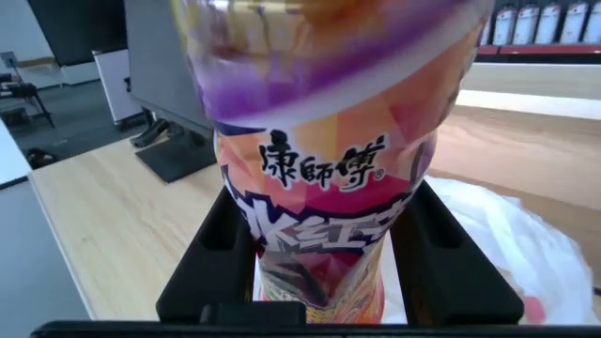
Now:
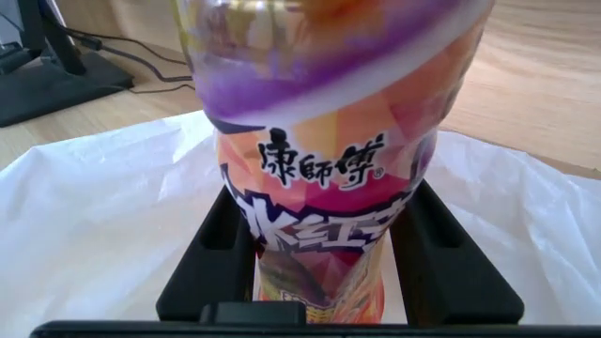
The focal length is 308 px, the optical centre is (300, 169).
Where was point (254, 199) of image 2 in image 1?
on the gripper
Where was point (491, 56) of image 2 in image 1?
[472, 132]
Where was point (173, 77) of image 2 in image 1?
hidden
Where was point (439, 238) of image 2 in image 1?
on the gripper
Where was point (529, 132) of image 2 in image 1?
[501, 173]
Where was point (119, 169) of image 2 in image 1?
hidden
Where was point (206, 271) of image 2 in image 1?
on the gripper
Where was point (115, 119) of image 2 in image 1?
hidden
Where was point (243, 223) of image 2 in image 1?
on the gripper
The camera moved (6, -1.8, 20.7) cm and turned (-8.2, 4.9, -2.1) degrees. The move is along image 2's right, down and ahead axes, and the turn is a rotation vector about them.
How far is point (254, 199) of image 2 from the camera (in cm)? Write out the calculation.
Same point in image 1: it moves with the camera, so can't triangulate
Estimated depth: about 7.2 cm
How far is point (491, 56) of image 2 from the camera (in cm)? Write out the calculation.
Same point in image 1: (472, 132)
Lens distortion: small
With the camera's turn undone = (472, 132) rotated by (8.2, -4.9, 2.1) degrees = (445, 95)
Disparity in x = 445 - 491 = -46 px
Pixels from centre = 445 - 300 = 145 px
Depth = (focal length * move right - pixels from centre * move ahead) / disparity = (308 * 6 - 145 * 20.7) / (-46) = (1848 - 3001.5) / (-46) = -1153.5 / (-46) = 25.1 cm
